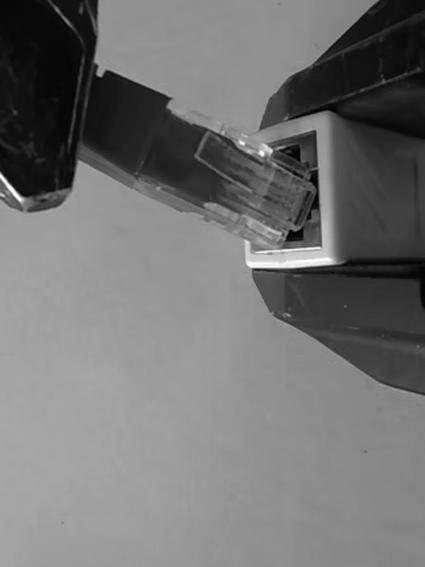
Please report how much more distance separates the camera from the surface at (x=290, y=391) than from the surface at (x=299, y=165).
About 3.4 cm further away.
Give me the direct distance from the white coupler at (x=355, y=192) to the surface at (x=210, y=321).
Best guess: 5.6 cm.
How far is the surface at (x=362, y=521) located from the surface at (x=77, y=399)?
Around 7.7 cm, point to point.
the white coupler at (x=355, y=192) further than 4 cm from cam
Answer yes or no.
Yes.
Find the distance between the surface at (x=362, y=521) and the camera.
Estimated at 9.5 cm.
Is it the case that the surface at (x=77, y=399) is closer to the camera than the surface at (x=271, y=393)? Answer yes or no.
No.
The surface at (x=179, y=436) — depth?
About 12.1 cm.
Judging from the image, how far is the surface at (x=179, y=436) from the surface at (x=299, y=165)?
Around 7.2 cm.
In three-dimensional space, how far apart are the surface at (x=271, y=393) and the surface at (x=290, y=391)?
roughly 0.4 cm
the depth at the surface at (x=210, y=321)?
I'd say 11.9 cm.
